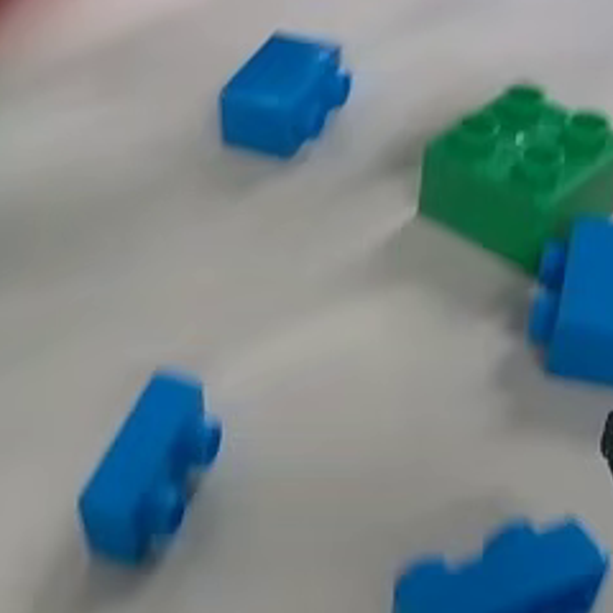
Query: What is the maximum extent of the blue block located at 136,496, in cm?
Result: A ruler laid along the blue block located at 136,496 would read about 3.3 cm.
